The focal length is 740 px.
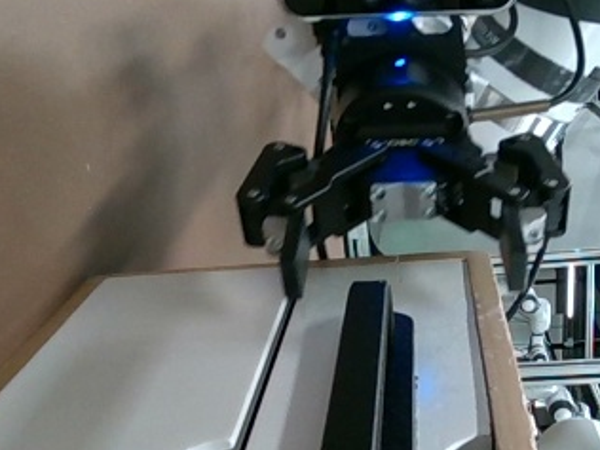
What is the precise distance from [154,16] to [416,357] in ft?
1.150

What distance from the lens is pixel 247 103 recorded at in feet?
2.573

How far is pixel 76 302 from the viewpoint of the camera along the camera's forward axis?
0.373 meters

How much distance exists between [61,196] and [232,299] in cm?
10.6

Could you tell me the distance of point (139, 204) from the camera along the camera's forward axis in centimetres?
47.9

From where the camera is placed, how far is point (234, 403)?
0.844 feet

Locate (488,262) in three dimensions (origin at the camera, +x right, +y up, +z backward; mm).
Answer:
(90, -18, -345)

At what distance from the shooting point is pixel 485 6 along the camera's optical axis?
0.333 m

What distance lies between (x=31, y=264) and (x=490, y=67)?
0.325m

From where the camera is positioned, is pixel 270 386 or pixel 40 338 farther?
pixel 40 338

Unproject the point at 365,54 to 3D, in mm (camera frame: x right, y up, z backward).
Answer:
(33, 83, -364)

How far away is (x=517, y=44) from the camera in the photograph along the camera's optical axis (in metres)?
0.496

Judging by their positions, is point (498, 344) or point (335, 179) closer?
point (498, 344)

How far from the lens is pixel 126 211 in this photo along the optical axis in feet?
1.494

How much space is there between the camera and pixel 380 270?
13.91 inches

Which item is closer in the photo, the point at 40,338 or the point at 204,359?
the point at 204,359

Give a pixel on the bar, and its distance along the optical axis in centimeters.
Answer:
(356, 382), 20.0 centimeters

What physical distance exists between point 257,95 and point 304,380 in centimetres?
59.9
